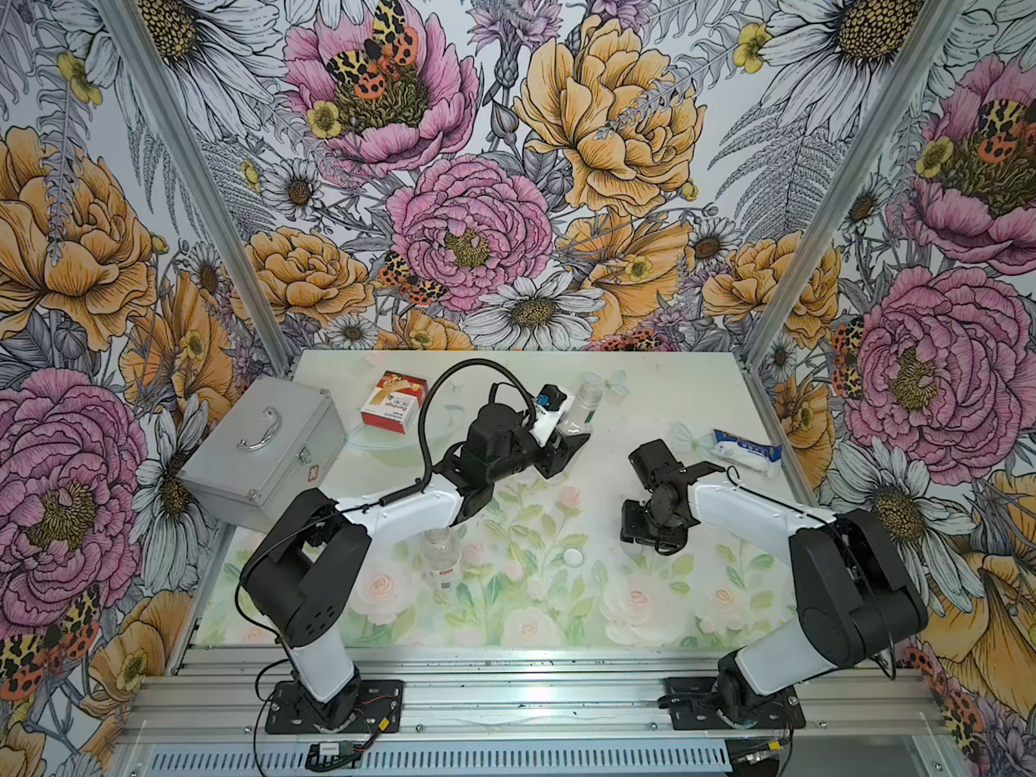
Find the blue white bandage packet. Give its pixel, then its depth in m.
(765, 458), 1.016 m
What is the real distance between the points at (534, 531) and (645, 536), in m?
0.22
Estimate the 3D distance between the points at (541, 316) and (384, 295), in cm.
37.2
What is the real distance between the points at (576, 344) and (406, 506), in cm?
78.8
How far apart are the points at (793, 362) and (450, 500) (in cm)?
90.4
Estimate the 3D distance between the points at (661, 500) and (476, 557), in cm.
37.5
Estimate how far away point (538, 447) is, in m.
0.76
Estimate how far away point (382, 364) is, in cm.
124.4
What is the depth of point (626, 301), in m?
1.15
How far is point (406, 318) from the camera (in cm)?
118.8
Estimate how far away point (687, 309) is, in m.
1.18
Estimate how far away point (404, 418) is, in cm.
107.5
